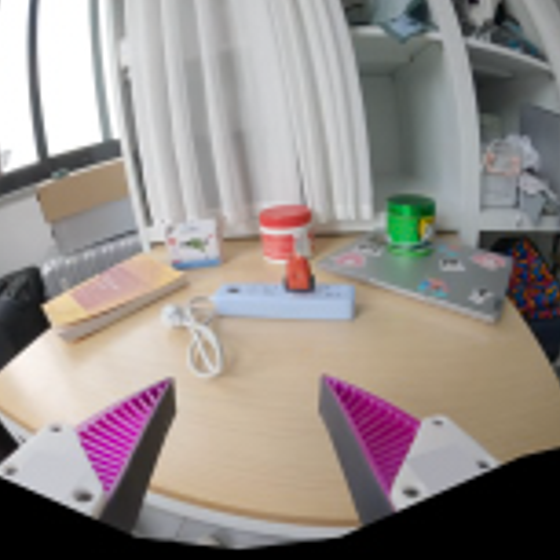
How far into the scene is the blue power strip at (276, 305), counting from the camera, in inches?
Its depth is about 16.2 in.
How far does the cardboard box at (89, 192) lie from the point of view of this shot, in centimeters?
The camera is 81.1 cm from the cardboard box at (89, 192).
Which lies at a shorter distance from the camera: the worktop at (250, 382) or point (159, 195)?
Pretty sure it's the worktop at (250, 382).
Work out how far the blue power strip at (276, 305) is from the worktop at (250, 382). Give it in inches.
About 4.8 in apart.
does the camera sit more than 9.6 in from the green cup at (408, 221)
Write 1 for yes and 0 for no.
1
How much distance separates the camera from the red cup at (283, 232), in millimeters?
I'd estimate 550 mm.
